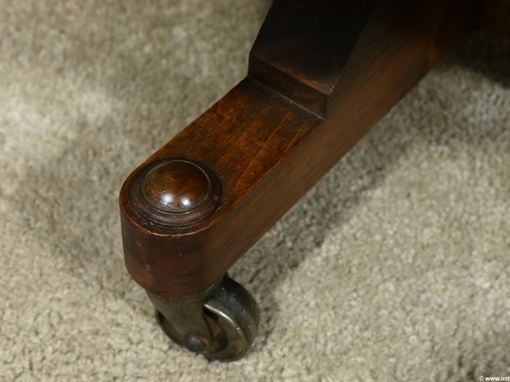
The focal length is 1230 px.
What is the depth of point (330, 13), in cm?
60.4
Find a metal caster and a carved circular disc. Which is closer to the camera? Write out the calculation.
Metal caster: pixel (211, 321), depth ≈ 62.1 cm
Carved circular disc: pixel (176, 191), depth ≈ 55.8 cm
Depths: 55.8 < 62.1
Answer: carved circular disc
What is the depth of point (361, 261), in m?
0.696
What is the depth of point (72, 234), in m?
0.695
